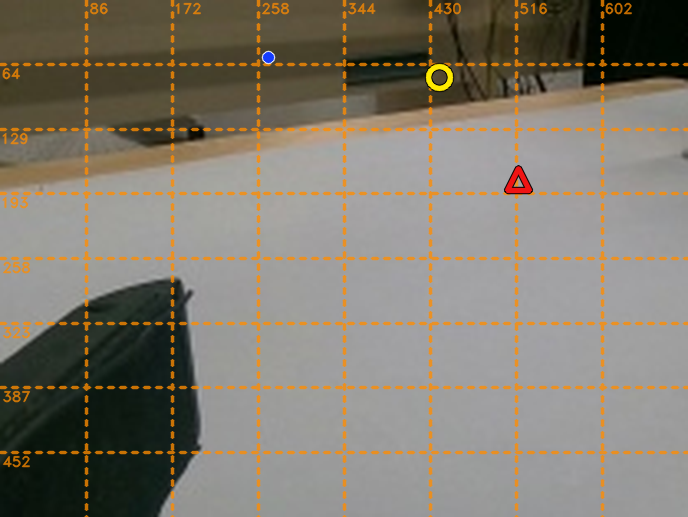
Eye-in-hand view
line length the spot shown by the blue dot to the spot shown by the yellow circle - 42.0 cm
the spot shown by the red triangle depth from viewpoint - 41.9 cm
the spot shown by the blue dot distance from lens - 152.8 cm
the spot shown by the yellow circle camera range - 170.0 cm
